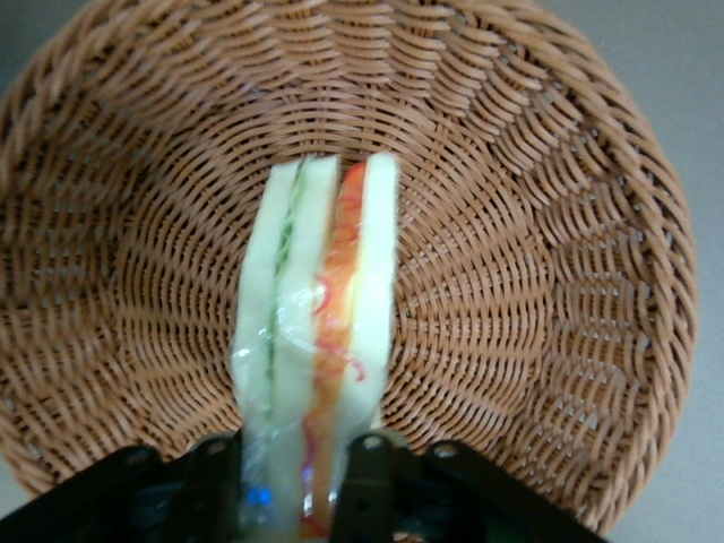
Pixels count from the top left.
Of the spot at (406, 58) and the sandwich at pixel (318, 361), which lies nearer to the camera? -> the sandwich at pixel (318, 361)
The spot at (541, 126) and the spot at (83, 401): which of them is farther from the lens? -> the spot at (83, 401)
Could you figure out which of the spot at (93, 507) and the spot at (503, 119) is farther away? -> the spot at (503, 119)
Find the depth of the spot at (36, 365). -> 195 mm
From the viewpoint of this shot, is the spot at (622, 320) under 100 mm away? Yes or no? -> no
